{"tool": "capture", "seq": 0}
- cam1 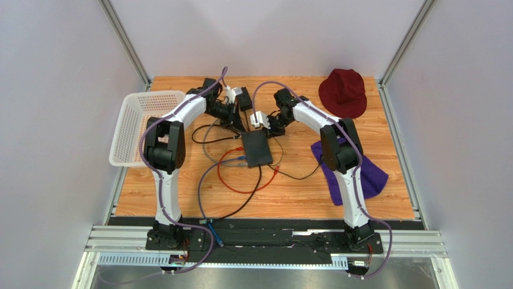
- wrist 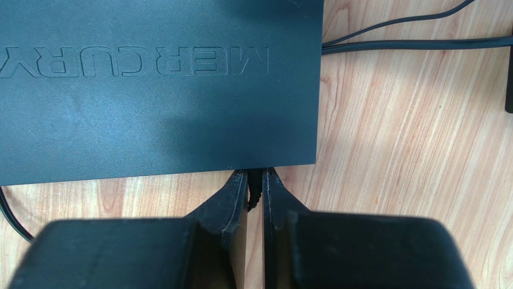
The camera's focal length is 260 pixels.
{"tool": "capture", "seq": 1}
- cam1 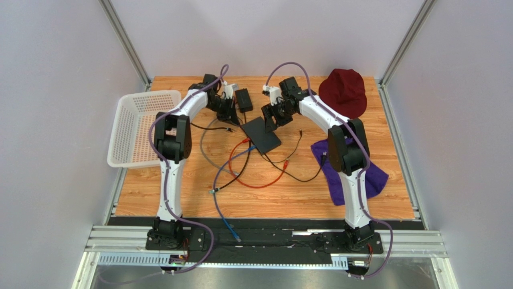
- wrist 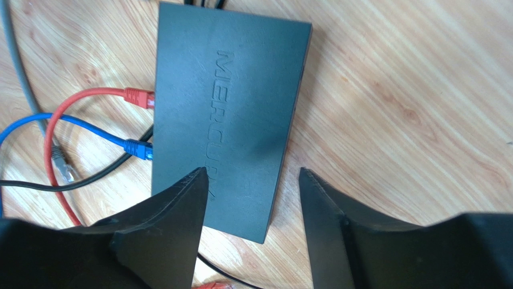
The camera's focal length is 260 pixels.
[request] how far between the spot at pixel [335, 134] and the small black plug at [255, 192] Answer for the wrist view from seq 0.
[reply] 63 mm
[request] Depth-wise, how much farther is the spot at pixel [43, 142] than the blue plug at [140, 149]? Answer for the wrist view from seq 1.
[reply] 71 mm
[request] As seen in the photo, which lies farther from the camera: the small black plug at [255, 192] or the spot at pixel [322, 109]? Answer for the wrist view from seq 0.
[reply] The spot at pixel [322, 109]
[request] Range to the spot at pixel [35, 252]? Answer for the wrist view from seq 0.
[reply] 32 mm
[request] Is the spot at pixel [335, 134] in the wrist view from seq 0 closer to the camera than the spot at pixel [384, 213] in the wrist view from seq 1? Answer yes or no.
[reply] Yes
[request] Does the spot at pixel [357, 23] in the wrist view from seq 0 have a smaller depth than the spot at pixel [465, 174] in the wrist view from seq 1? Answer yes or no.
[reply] Yes
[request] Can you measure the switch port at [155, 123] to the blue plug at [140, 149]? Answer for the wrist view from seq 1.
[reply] 35 mm
